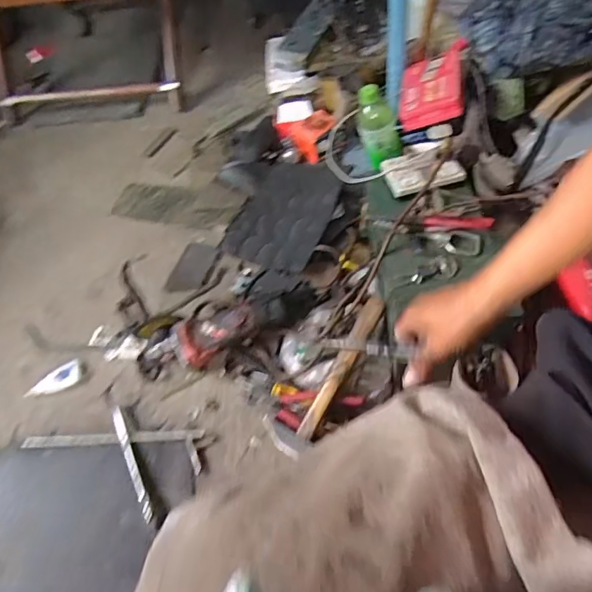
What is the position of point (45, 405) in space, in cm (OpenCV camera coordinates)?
(-38.8, 16.8, 79.9)

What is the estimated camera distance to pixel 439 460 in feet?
1.01

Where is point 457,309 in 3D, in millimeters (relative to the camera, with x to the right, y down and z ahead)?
(153, 12, 481)

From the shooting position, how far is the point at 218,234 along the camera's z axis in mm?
996

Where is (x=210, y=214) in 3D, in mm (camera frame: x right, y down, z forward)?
(-171, -164, 998)

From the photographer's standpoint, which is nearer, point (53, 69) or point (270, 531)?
point (270, 531)

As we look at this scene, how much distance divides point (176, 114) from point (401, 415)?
102.4 centimetres

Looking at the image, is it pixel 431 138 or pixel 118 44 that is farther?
pixel 118 44

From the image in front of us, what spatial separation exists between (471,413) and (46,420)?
2.241 ft

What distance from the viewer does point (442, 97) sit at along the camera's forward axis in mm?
784

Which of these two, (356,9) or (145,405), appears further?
(356,9)

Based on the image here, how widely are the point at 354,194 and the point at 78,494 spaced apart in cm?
64.9

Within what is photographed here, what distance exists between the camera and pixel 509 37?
2.427 ft

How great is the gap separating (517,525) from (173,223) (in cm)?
87.0

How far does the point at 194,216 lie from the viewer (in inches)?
39.51

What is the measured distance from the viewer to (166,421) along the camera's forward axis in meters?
0.77

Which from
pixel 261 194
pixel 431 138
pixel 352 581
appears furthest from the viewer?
pixel 261 194

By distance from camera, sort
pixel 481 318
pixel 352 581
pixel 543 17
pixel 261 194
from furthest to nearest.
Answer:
pixel 261 194, pixel 543 17, pixel 481 318, pixel 352 581

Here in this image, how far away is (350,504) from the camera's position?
0.987 ft

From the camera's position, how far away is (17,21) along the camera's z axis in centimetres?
119.9

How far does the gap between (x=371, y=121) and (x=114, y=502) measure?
0.71 metres

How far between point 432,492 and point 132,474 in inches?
20.82

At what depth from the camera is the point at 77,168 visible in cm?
110.7
